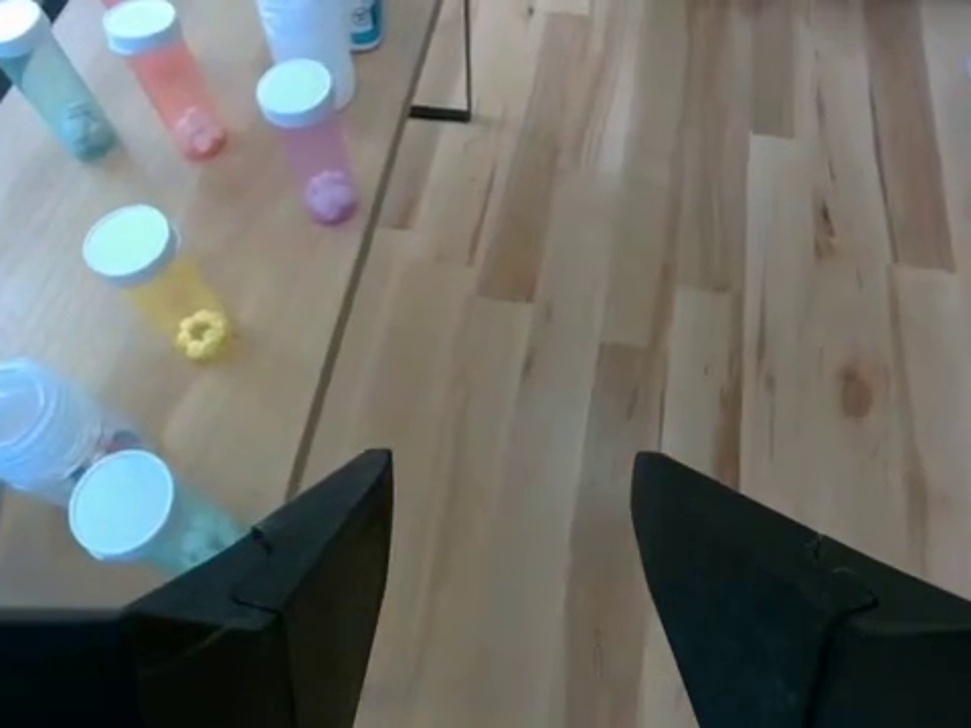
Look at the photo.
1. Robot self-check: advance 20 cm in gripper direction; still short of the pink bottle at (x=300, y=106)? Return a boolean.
false
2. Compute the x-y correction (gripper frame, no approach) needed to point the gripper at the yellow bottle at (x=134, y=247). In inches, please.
It's 4 in left and 1 in up.
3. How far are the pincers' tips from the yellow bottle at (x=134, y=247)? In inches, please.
I'd put it at 6 in.
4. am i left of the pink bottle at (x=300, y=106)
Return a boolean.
false
